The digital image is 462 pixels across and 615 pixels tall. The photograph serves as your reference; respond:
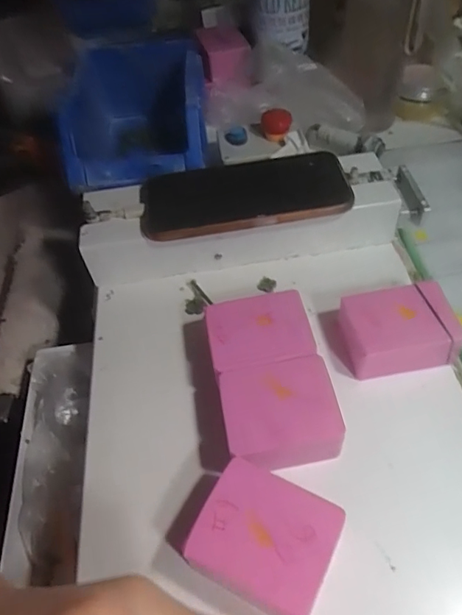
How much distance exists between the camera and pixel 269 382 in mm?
297

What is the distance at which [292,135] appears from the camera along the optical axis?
44.6 cm

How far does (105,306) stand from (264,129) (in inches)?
8.75

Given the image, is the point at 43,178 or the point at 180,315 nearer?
the point at 180,315

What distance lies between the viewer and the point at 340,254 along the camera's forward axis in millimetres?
410

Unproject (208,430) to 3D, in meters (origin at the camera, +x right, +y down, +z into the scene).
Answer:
(-0.014, 0.080, 0.318)

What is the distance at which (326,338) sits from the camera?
0.359m

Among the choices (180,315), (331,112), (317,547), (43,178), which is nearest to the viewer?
(317,547)

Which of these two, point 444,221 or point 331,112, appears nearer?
point 444,221

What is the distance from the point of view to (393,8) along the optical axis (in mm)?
447

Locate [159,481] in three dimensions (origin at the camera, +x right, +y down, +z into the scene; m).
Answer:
(-0.044, 0.108, 0.303)

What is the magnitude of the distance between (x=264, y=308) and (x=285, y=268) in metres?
0.092

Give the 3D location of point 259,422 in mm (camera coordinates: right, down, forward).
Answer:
(17, 67, 282)

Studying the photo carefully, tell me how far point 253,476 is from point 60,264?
1.229 feet

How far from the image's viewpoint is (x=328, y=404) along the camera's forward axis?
0.929ft

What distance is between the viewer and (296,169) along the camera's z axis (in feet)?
1.303

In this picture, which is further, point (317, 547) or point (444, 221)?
point (444, 221)

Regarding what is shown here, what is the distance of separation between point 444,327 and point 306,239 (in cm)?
13.4

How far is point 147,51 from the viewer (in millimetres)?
520

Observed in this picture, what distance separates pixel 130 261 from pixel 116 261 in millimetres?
11

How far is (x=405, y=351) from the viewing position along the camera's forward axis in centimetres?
31.2

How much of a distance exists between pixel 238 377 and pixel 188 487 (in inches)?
2.89

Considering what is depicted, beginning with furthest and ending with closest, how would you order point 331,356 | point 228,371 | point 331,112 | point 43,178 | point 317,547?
point 43,178 → point 331,112 → point 331,356 → point 228,371 → point 317,547
